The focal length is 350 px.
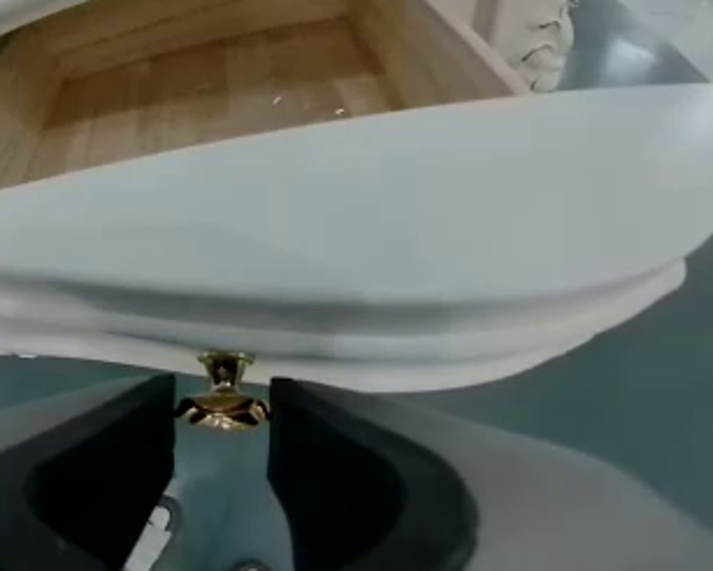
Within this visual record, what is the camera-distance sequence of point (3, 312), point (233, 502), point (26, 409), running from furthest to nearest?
point (233, 502) → point (3, 312) → point (26, 409)

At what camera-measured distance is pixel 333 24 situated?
0.860 ft

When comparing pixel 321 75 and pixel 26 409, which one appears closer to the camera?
pixel 26 409

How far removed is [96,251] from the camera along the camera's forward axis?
7.0cm

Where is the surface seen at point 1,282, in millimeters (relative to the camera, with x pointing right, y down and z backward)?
(-100, 4, -68)

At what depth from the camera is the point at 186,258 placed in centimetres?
7.3

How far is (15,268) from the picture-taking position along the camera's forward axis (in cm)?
6.6

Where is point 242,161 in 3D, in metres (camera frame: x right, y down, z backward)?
(-0.025, -0.029, -0.075)

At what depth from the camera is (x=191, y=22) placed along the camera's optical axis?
8.72 inches

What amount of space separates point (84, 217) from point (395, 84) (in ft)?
0.714

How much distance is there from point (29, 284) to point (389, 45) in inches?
9.79

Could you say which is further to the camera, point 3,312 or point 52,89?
point 52,89

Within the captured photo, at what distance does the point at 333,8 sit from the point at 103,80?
0.224 meters

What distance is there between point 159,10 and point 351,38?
16.7 centimetres

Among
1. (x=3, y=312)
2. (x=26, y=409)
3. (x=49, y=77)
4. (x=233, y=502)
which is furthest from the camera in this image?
(x=233, y=502)

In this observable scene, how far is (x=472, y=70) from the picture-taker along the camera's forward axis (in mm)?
141

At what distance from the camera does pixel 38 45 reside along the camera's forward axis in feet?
0.565

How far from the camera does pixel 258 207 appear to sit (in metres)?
0.075

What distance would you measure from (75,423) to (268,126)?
8.26 inches

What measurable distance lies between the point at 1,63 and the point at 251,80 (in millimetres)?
206

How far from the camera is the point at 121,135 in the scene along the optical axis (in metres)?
0.206

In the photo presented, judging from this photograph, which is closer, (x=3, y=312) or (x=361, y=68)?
(x=3, y=312)

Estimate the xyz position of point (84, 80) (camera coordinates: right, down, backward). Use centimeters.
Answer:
(-24.4, -19.1, -22.4)
